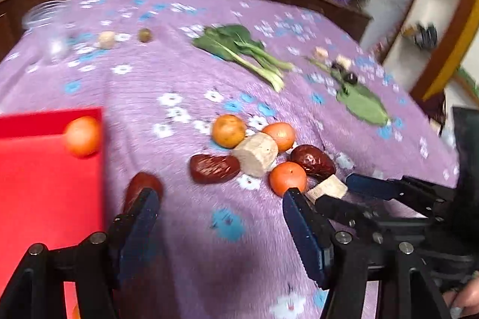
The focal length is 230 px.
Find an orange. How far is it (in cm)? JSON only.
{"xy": [287, 175], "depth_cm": 19.2}
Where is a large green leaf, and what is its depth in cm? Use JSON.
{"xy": [364, 104], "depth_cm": 32.8}
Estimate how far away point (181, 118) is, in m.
0.245
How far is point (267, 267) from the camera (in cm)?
15.4
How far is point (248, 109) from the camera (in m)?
0.273
